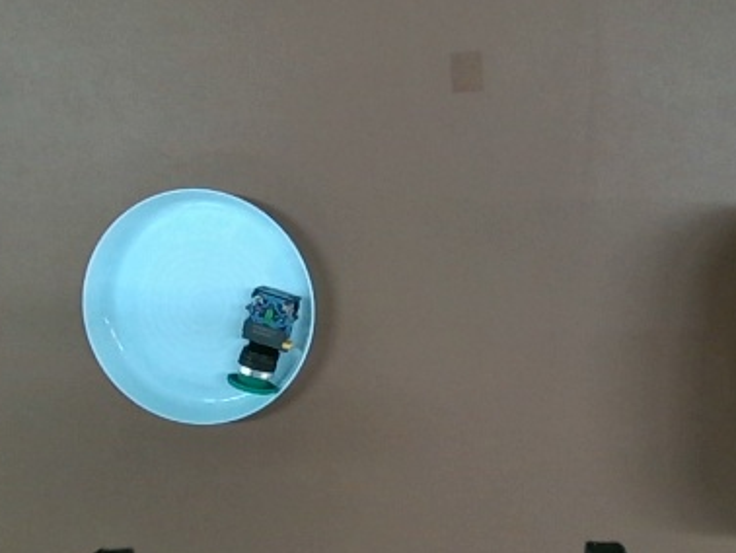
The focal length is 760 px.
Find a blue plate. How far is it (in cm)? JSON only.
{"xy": [176, 269], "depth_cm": 60.1}
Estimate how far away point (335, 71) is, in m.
0.577
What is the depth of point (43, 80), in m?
0.597
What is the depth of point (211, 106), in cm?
58.8
